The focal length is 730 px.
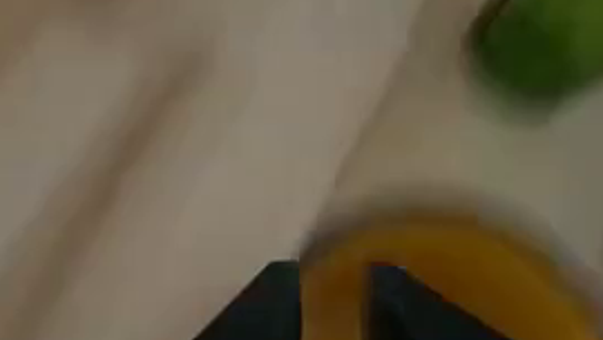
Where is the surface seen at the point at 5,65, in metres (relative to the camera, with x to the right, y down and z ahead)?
(-0.117, -0.041, 0.279)

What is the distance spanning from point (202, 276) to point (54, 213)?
0.201 ft

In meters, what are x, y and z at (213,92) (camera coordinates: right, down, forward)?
(-0.038, -0.033, 0.311)

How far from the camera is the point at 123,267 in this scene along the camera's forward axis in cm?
27.2

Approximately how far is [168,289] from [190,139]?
0.06 m

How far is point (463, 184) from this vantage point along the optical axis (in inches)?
13.66

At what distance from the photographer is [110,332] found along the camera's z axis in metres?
0.26

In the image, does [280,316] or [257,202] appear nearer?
[280,316]

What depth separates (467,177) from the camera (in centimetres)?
34.9

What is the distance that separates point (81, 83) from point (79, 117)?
1.5 centimetres

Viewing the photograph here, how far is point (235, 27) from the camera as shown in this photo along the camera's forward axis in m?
0.33

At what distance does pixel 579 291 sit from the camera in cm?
35.3

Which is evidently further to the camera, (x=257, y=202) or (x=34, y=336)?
(x=257, y=202)

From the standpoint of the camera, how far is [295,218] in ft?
1.01

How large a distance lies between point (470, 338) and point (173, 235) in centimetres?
21.6

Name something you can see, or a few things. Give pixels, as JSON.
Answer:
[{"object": "amber mug", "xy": [487, 287]}]

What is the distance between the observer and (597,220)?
0.37 metres

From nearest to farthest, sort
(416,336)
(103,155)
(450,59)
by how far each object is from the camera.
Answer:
(416,336), (103,155), (450,59)
